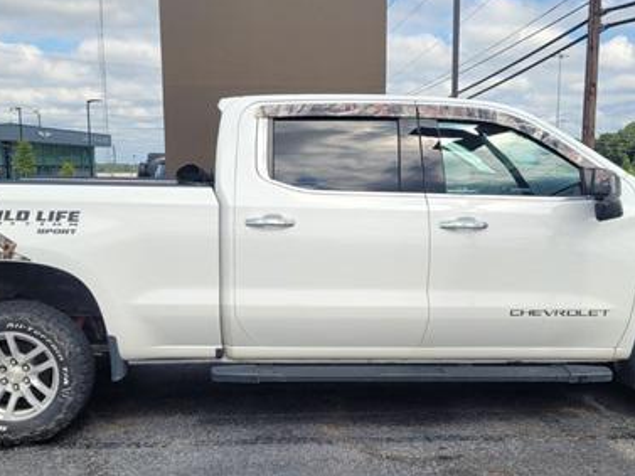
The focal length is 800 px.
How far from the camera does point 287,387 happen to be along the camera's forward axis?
5.83m

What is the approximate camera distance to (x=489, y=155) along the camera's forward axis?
16.0 feet

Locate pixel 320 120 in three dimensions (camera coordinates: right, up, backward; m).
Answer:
(0.02, 0.71, -4.86)

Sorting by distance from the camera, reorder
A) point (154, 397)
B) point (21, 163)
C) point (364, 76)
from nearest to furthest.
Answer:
point (154, 397) → point (364, 76) → point (21, 163)

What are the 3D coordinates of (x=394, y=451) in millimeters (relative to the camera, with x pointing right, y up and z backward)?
(442, -1218, -4485)

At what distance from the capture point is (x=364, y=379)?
4.66 metres

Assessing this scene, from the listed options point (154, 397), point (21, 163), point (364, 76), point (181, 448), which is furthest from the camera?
point (21, 163)

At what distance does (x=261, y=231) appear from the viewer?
457 cm

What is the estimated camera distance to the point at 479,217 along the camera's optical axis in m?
4.67

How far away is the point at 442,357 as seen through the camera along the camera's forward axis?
15.7 ft

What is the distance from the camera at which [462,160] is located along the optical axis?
484 cm

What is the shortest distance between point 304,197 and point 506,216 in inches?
46.7

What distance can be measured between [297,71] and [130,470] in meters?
15.8

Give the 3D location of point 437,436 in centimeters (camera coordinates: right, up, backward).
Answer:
(72, -120, -474)

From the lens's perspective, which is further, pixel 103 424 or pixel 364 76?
pixel 364 76

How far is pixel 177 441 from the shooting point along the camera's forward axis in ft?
15.4

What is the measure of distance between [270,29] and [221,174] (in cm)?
1516

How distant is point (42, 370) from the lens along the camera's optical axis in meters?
4.62

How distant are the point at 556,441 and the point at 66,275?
121 inches

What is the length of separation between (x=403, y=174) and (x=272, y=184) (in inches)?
30.7

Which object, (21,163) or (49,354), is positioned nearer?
(49,354)

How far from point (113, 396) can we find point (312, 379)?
5.81 feet
